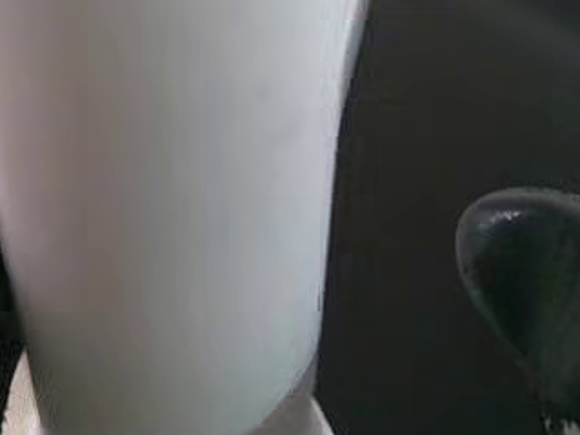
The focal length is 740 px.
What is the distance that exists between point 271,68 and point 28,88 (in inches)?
0.83

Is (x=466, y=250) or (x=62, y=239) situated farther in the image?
(x=466, y=250)

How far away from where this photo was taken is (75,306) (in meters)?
0.07

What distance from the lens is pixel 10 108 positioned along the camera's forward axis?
6.3cm

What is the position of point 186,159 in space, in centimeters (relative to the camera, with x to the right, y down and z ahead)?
(-0.9, -0.5, 6.2)

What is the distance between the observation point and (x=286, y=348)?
0.08 metres

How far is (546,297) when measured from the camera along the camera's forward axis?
3.37 inches

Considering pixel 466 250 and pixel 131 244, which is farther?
pixel 466 250

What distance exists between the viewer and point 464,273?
9.4 centimetres

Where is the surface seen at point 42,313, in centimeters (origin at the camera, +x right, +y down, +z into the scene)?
(-2.5, 1.0, 7.4)

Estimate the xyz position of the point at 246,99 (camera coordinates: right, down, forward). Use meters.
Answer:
(-0.004, -0.010, 0.062)

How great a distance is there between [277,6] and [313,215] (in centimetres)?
2.5

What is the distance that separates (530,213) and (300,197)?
0.099ft

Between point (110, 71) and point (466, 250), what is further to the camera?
point (466, 250)

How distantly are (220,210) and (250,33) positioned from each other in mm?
16

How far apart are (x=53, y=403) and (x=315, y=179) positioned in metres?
0.04

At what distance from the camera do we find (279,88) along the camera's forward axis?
0.06m

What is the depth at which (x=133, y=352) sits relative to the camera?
0.07m

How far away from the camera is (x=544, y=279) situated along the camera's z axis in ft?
0.28

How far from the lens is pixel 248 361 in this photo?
7.7cm
